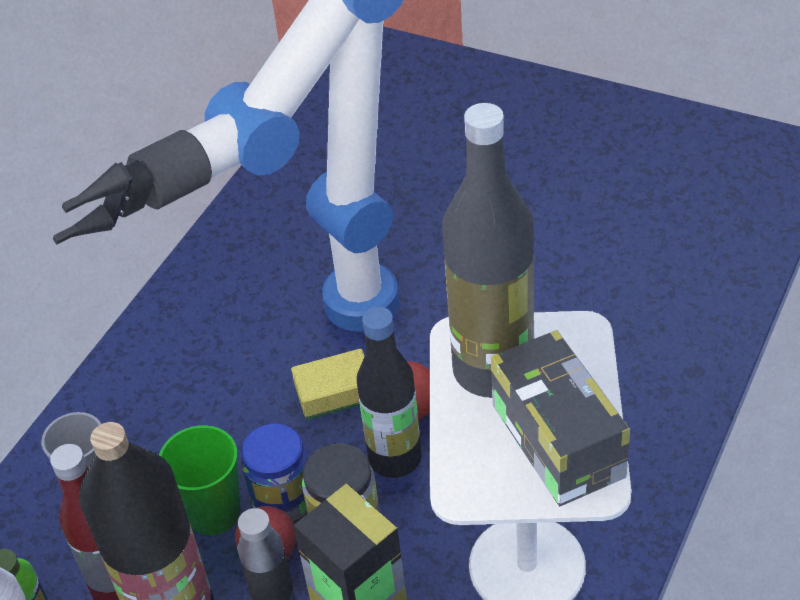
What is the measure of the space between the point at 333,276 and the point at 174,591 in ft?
1.648

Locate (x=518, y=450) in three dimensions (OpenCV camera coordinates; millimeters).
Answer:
(104, 132, 1250)

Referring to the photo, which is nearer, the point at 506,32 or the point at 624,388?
the point at 624,388

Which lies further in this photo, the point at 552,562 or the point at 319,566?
the point at 552,562

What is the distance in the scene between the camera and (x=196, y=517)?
1.499 metres

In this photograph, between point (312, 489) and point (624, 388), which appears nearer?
point (312, 489)

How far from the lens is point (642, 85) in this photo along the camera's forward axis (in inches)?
134.66

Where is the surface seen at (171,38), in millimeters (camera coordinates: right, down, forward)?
(-593, -678, 3685)

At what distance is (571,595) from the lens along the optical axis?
1.440 m

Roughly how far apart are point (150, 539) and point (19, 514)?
0.342 m

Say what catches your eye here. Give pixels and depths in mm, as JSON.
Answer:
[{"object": "sponge", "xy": [328, 384], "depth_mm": 1614}]

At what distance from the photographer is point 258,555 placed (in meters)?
1.380

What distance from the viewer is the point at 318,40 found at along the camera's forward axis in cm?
141.9

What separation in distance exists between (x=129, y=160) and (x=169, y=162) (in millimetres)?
44

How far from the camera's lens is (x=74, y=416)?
154.0cm

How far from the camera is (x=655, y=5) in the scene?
3.631 meters

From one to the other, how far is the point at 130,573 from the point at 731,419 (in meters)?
0.686

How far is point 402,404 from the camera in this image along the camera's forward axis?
4.848 ft
